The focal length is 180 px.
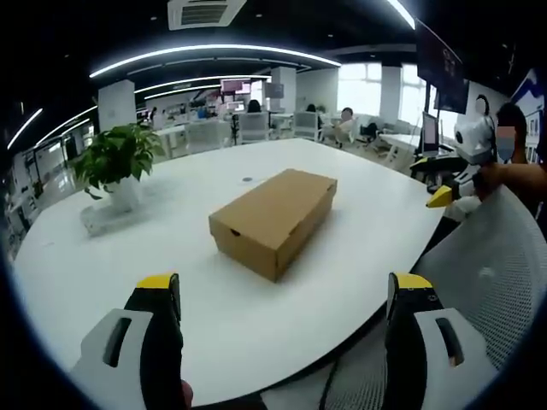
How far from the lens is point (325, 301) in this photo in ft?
0.870

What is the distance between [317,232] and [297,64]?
671.1 centimetres

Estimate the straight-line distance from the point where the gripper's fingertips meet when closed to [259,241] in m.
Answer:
0.149

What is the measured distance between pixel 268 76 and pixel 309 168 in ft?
22.731

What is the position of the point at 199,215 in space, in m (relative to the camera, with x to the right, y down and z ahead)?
(-0.234, 0.049, 0.481)

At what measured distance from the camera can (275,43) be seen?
3.523 m

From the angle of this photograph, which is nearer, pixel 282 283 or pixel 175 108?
pixel 282 283

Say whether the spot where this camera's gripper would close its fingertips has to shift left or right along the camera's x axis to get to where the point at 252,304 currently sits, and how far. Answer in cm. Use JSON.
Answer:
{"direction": "left", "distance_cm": 4.6}

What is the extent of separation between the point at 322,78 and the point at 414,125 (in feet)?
11.866

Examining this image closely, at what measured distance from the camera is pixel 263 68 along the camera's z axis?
5.726 metres

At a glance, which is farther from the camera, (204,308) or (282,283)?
(282,283)

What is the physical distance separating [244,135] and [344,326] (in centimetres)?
309.0

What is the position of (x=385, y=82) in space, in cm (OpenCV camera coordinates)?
(290.4, -326.1, 371.3)

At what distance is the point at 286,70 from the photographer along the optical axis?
5.548m

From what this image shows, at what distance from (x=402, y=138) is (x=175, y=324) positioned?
9.328 feet

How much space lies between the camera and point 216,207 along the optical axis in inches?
20.49

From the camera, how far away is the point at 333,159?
926 mm

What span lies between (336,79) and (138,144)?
247.78 inches

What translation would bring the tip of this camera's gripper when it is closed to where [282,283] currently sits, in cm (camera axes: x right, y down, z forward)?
(0.4, 10.2, 17.8)

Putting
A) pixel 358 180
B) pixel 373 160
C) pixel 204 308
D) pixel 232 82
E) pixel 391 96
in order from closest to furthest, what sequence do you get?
pixel 204 308 → pixel 358 180 → pixel 232 82 → pixel 373 160 → pixel 391 96

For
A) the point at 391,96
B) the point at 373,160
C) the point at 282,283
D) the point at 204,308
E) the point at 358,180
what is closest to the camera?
the point at 204,308

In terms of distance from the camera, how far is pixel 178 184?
0.657m

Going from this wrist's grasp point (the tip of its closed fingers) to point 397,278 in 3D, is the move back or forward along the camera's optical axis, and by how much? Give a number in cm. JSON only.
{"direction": "back", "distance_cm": 4.1}

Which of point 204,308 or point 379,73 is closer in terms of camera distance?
point 204,308

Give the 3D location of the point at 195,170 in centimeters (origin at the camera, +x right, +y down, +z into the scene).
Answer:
(-41.3, -13.4, 79.4)

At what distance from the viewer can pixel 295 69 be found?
567.3 cm

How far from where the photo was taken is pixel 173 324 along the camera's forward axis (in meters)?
0.060
